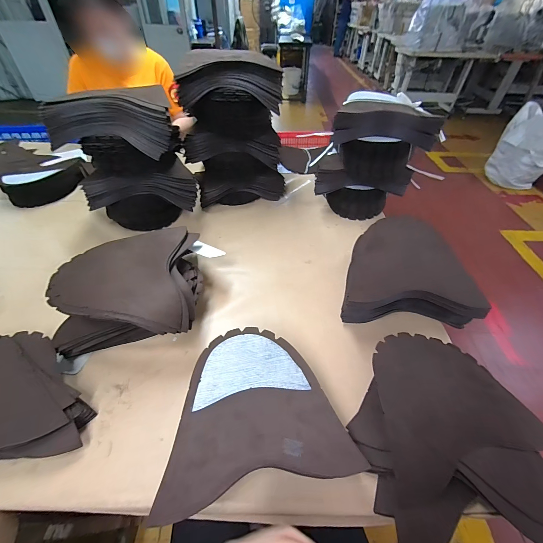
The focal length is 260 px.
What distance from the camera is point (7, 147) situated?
100.0 centimetres

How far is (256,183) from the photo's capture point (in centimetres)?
78.7

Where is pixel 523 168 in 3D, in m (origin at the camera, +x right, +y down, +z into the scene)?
(1.976, -0.806, 2.065)

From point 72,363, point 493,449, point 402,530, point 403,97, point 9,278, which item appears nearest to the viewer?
point 402,530

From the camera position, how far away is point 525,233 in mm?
1843

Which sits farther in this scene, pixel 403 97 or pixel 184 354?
pixel 403 97

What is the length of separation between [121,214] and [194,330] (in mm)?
400

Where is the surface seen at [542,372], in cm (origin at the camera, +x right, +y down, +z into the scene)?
(125.3, 46.7, 121.9)

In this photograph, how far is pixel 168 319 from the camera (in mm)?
428

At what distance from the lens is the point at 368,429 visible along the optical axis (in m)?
0.388

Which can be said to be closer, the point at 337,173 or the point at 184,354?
the point at 184,354

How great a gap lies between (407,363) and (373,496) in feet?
0.635

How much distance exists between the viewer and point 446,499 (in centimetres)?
33.9

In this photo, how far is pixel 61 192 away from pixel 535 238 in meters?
2.664

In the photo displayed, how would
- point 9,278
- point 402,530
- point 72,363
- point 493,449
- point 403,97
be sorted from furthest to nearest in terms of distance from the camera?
point 403,97 → point 9,278 → point 72,363 → point 493,449 → point 402,530

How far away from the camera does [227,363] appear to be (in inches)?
15.81

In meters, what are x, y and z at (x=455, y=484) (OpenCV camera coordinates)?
(0.243, 0.280, 0.347)

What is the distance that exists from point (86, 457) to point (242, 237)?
535mm

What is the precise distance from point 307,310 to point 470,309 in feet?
0.975

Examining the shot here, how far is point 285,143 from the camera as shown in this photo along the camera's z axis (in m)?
1.384

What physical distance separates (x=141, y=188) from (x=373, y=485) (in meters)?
0.739

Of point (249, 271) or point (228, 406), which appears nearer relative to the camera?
point (228, 406)

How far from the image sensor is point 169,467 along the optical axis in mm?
322
